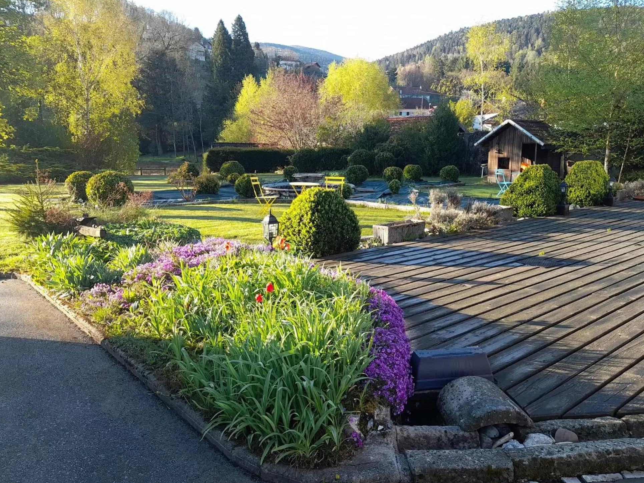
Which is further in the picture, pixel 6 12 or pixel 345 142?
pixel 345 142

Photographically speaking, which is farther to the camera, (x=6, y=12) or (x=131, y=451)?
(x=6, y=12)

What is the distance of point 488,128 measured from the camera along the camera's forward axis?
4186 cm

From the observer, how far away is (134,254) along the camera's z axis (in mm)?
5914

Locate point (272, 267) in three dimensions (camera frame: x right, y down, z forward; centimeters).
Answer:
(-47, 25, 432)

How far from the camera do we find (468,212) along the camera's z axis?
9303mm

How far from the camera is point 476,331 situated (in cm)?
395

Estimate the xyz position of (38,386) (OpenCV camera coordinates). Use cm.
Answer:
(-216, 111, 349)

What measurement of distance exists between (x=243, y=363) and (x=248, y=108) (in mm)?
37852

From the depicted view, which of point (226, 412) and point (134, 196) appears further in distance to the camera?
point (134, 196)

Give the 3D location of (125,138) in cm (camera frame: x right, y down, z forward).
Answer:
(-1186, -623, 2737)

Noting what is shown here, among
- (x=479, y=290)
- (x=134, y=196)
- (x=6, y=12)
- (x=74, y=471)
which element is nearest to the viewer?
(x=74, y=471)

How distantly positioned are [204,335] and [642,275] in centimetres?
531

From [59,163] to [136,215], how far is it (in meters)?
19.3

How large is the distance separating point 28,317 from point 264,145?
1081 inches

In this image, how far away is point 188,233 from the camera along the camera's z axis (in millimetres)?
7658

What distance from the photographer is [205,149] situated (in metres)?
50.5

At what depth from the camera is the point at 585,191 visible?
39.3 ft

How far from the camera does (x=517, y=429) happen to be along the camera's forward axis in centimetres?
268

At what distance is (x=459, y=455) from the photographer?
2.41 meters

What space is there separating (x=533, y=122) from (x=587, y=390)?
20.9m

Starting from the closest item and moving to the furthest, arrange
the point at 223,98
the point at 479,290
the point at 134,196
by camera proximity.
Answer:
the point at 479,290 → the point at 134,196 → the point at 223,98

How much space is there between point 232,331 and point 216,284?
774 mm
